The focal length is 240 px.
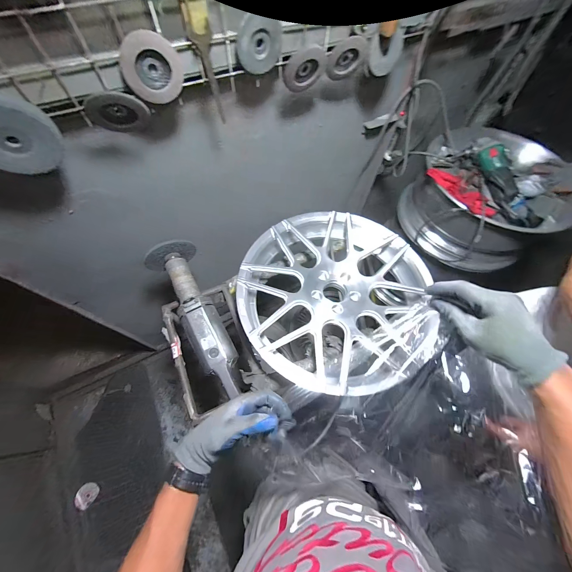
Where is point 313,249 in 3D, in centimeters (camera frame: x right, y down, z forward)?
(7.9, -10.5, 70.3)

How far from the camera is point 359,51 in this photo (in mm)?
516

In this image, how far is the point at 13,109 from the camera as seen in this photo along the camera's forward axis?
1.135ft

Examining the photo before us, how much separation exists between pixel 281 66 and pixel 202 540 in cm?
154.8

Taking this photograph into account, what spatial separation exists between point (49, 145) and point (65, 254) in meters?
0.368

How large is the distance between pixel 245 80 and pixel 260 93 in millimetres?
46

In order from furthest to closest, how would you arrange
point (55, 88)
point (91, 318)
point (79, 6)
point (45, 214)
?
1. point (91, 318)
2. point (45, 214)
3. point (55, 88)
4. point (79, 6)

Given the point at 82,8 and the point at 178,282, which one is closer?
the point at 82,8

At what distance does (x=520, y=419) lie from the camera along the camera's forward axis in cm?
30.7

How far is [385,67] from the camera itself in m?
0.564

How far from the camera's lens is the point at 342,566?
9.48 inches

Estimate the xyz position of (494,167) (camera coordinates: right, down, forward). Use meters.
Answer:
(0.608, -0.347, 0.712)

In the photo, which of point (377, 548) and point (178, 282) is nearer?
point (377, 548)

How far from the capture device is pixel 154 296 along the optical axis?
1.012 metres

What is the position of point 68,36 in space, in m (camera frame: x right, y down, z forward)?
(-0.298, -0.341, 0.334)

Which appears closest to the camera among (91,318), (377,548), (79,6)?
(377,548)

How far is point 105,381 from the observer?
1.174 meters

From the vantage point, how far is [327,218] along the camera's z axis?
726 mm

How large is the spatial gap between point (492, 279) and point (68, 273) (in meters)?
1.513

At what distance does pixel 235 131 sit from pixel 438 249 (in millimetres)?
777

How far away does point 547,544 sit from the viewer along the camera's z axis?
10.18 inches

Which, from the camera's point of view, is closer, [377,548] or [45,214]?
[377,548]

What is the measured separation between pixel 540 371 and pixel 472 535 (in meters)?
0.246
